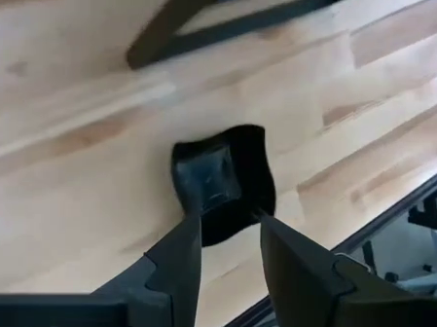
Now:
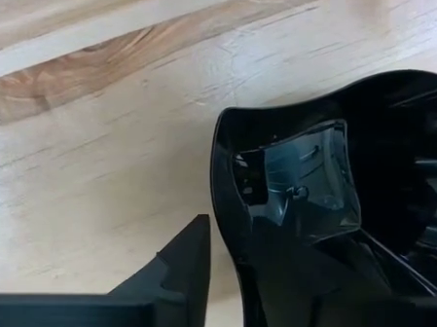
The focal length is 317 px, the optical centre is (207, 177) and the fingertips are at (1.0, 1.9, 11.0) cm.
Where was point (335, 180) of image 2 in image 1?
[223, 173]
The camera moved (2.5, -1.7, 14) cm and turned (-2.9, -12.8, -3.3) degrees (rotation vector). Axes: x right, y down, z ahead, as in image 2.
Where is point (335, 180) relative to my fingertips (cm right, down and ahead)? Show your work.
Same point in image 1: (223, 173)
Lens distortion: small
Without the rotation = (223, 173) rotated by (2.9, 12.8, 3.3) degrees = (297, 159)
Parallax in x = 297 - 335 = -38 px
Pixels from centre = 297 - 207 = 90 px
Depth = (focal length * move right - pixels from centre * move ahead) / parallax = (317 * 2.5 - 90 * 14) / (-38) = (792.5 - 1260) / (-38) = -467.5 / (-38) = 12.3 cm
Right of the camera = (x - centre x) * depth / focal length = (335 - 207) * 12.3 / 317 = 5.0 cm
Down from the camera = (y - centre y) * depth / focal length = (180 - 177) * 12.3 / 317 = 0.1 cm
Offset = (right, down, depth) - fingertips = (5.0, 0.1, 12.3) - (1.0, 1.9, 11.0) = (4.0, -1.8, 1.3) cm
Between the fingers? no
